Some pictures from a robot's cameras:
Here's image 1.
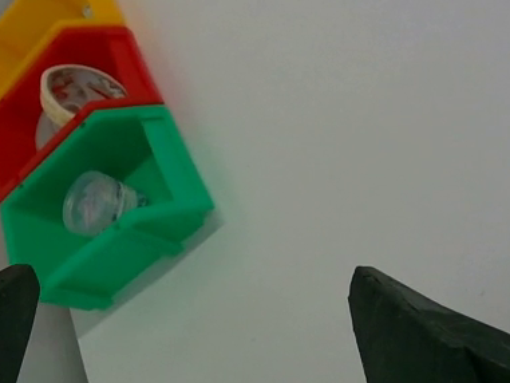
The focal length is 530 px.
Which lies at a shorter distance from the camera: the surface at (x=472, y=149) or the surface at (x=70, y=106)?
the surface at (x=472, y=149)
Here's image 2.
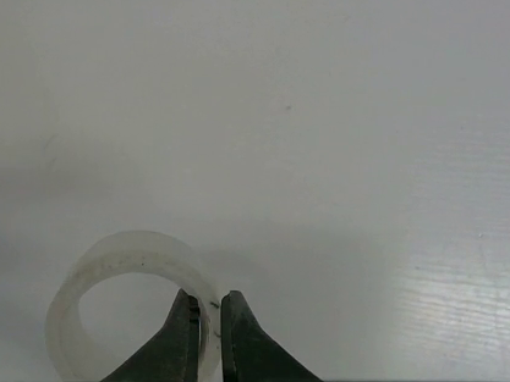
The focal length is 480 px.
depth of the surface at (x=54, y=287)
about 33.2 cm
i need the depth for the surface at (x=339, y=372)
about 27.9 cm
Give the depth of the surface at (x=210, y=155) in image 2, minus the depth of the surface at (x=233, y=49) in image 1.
-14.9 cm
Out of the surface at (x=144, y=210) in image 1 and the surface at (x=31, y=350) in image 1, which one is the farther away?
the surface at (x=31, y=350) in image 1
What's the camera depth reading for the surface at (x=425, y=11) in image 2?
about 31.4 cm
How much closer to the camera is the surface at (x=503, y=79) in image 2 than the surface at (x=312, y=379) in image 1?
5.4 cm
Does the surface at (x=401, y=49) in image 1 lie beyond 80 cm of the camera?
nope
